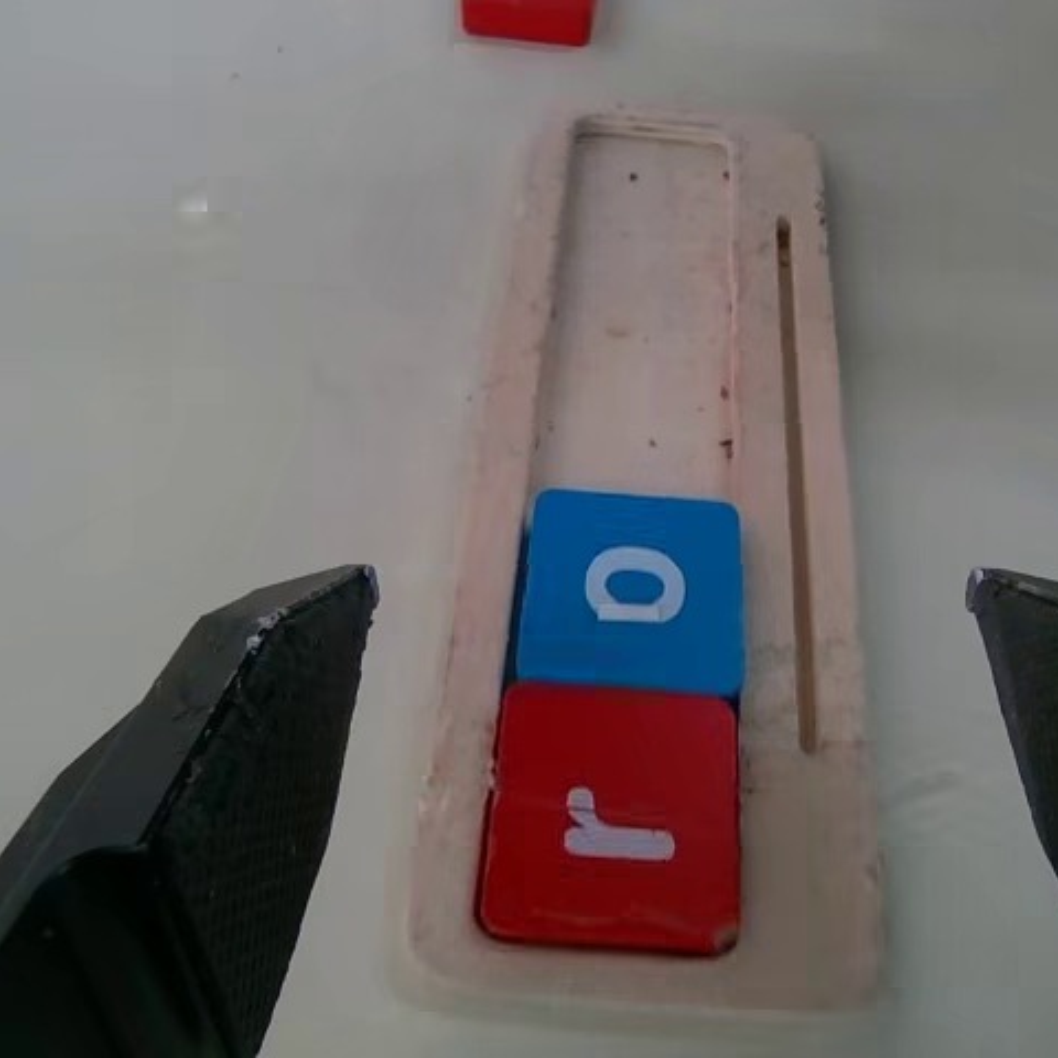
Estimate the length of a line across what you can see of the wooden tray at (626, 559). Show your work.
Actual span ≈ 5.9 cm
Edge pixels: (459, 557), (853, 564)
Apparent span = √((853 - 459)² + (564 - 557)²) = 394 px
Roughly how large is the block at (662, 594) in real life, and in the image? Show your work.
Actual span ≈ 3.0 cm
Edge pixels: (526, 583), (742, 601)
Apparent span = √((742 - 526)² + (601 - 583)²) = 217 px
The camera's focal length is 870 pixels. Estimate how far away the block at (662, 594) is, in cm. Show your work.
Distance = focal length · actual span / apparent span = 870 · 3.0 / 217 = 12.0 cm
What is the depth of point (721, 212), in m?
0.17
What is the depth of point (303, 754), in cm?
7.8
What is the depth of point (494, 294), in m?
0.16
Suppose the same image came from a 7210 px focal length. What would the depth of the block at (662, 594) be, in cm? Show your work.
Distance = focal length · actual span / apparent span = 7210 · 3.0 / 217 = 99.7 cm
